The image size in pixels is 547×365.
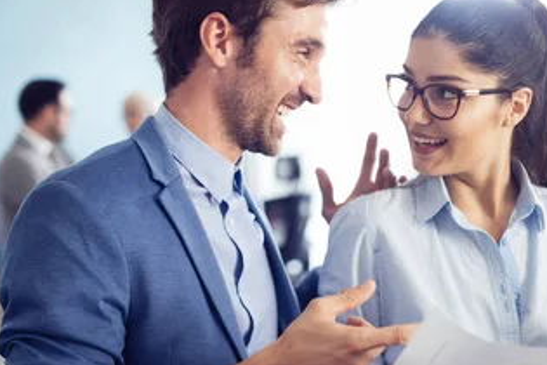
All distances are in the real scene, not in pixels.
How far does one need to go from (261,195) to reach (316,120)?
1662 millimetres

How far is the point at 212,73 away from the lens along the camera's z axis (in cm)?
132

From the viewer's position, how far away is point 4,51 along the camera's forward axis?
4.83 metres

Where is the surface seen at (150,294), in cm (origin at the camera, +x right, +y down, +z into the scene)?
(-16, 15, 110)

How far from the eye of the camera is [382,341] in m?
0.93

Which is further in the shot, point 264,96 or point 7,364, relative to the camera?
point 264,96

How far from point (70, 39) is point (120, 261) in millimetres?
4592

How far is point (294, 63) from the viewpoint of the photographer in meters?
1.33

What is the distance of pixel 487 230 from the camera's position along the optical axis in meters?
1.37

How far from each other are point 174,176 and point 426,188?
1.36 feet

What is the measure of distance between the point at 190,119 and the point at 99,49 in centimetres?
462

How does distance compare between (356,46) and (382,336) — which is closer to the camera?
(382,336)

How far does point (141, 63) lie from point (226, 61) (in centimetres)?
508

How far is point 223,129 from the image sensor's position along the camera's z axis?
4.36ft

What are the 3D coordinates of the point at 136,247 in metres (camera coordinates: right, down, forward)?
(-0.18, 0.09, 1.11)

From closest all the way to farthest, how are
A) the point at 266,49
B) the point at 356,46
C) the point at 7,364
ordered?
the point at 7,364 < the point at 266,49 < the point at 356,46

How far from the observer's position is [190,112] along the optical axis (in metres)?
1.33

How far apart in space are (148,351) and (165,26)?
530 mm

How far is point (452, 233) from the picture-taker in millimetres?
1322

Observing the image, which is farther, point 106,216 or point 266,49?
point 266,49

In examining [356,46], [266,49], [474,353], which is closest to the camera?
[474,353]

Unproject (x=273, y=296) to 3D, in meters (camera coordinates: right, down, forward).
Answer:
(0.00, 0.18, 1.34)

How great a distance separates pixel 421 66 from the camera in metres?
1.34
